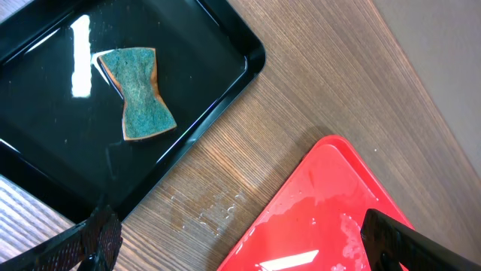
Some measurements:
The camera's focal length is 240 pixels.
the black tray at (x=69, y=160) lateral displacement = left by 17.7 centimetres
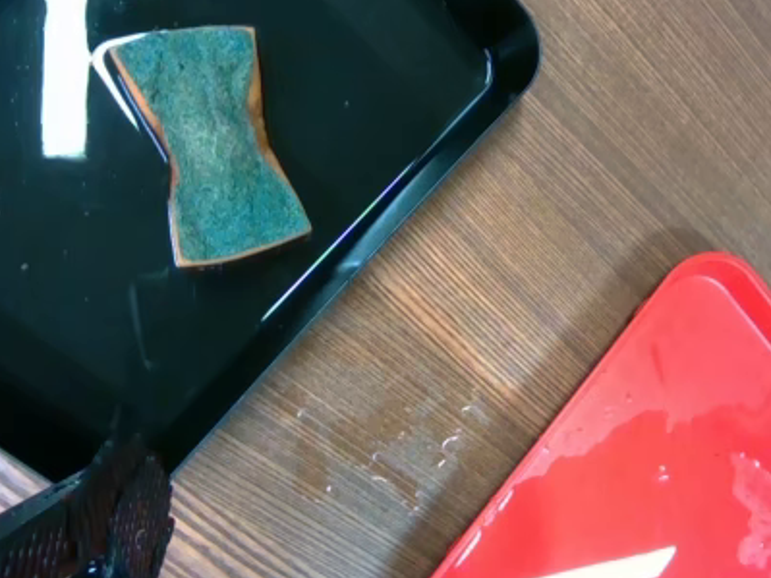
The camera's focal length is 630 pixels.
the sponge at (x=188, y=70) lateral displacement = left by 11.0 centimetres
